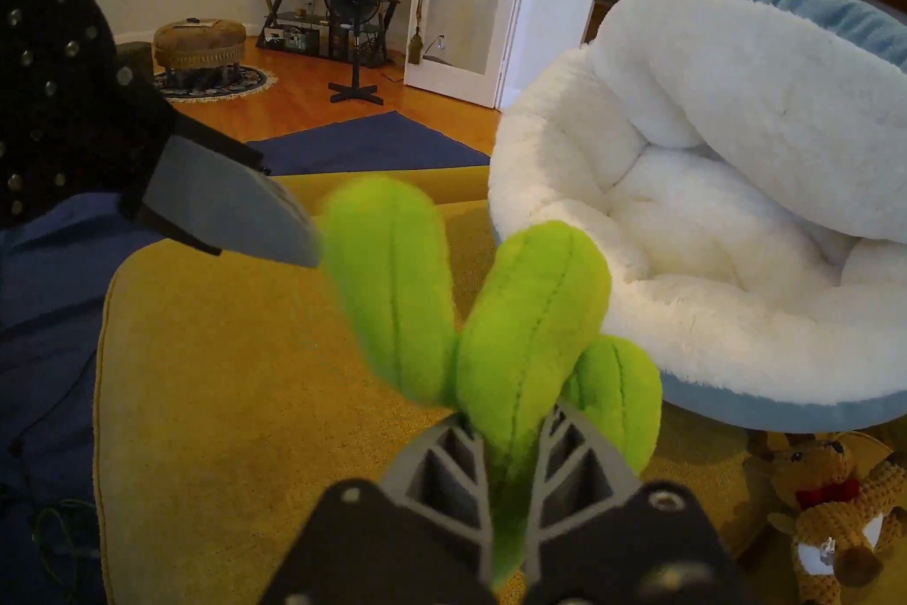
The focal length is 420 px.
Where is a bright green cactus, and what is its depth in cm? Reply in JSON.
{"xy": [532, 345], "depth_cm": 10.0}
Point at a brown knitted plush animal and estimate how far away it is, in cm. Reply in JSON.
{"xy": [850, 517], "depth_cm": 26.0}
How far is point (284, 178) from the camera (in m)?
0.64
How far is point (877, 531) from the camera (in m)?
0.26
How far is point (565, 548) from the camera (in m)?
0.06
